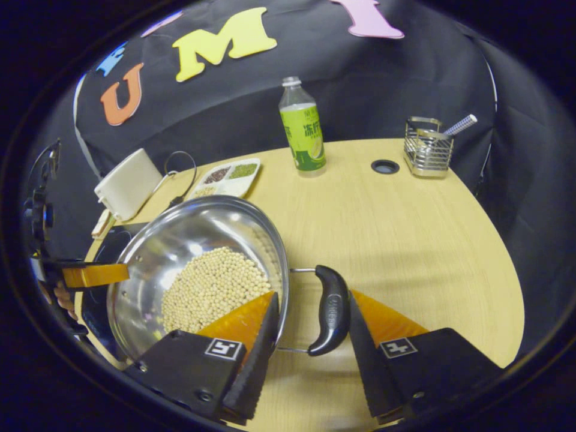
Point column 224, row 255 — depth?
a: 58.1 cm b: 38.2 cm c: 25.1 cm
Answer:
c
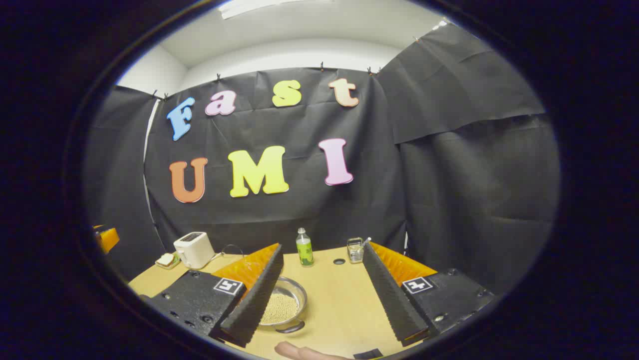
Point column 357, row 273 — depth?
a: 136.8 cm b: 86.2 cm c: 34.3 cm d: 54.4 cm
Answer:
d
